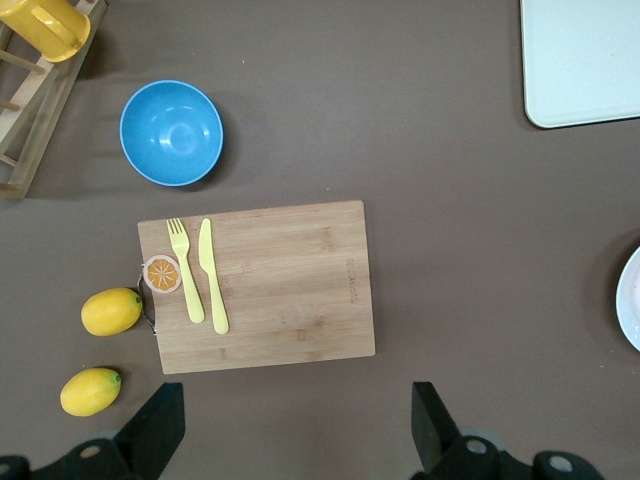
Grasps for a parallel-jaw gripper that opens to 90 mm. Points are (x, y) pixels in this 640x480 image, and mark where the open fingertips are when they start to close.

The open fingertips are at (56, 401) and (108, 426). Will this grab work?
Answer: No

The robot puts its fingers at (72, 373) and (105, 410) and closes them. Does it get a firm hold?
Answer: Yes

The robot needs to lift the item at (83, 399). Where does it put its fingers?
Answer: [[73, 368], [114, 409]]

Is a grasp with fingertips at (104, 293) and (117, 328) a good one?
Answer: No

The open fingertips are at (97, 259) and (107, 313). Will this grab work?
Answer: No

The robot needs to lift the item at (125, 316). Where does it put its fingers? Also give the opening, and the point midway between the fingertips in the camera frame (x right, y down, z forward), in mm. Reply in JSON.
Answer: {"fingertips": [[98, 284], [131, 333]], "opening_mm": 85, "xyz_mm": [-302, 95, 559]}

